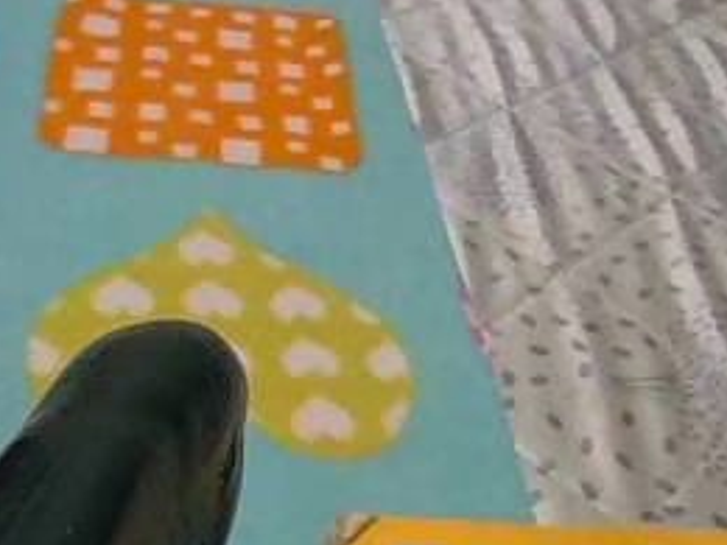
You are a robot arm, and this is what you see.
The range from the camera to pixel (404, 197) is 486 millimetres.
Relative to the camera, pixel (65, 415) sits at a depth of 84 millimetres.
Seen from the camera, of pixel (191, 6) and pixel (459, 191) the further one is pixel (191, 6).
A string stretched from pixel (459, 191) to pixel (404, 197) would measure 31 millimetres.
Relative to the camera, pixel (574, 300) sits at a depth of 459 millimetres.
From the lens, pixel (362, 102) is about 540 millimetres away.
